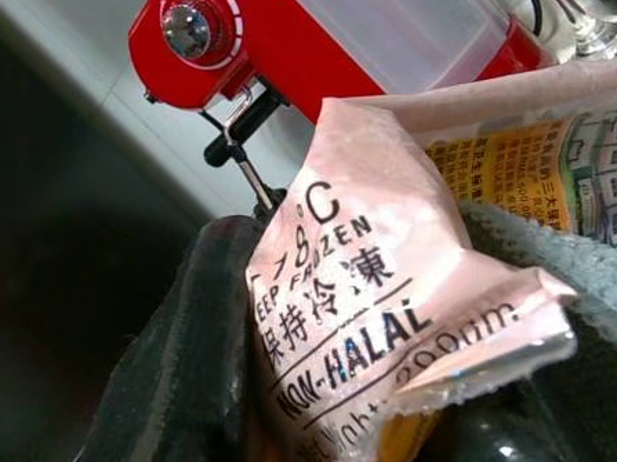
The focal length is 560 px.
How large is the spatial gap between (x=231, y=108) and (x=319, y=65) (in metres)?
0.144

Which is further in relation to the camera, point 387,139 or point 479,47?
point 479,47

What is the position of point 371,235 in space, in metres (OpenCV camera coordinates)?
(0.006, 0.000, 0.058)

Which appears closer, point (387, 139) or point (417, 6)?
point (387, 139)

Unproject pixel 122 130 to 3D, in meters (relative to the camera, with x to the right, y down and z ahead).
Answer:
(-0.258, -0.139, 0.754)

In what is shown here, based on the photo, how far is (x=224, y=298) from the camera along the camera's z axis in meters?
0.064

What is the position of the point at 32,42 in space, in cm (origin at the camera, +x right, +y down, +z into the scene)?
(-37.3, -25.5, 71.8)

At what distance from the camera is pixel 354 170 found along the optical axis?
0.203 ft

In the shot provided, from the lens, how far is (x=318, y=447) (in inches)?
2.43

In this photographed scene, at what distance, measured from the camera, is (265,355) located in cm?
6.3

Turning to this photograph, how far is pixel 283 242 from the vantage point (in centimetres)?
6.5

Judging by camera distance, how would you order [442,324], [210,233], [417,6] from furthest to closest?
[417,6] > [210,233] > [442,324]

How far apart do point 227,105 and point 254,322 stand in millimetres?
489

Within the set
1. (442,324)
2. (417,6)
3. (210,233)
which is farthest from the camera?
(417,6)

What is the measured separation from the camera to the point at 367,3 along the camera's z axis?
0.383m

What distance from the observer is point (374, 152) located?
0.210 feet

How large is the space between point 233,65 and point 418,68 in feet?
0.465

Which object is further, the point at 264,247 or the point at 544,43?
the point at 544,43

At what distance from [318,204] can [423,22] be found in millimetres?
364

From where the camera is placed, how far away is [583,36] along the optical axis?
410 mm

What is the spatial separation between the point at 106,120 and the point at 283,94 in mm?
410

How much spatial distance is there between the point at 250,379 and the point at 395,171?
0.029 metres

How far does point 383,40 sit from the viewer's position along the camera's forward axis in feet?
1.277
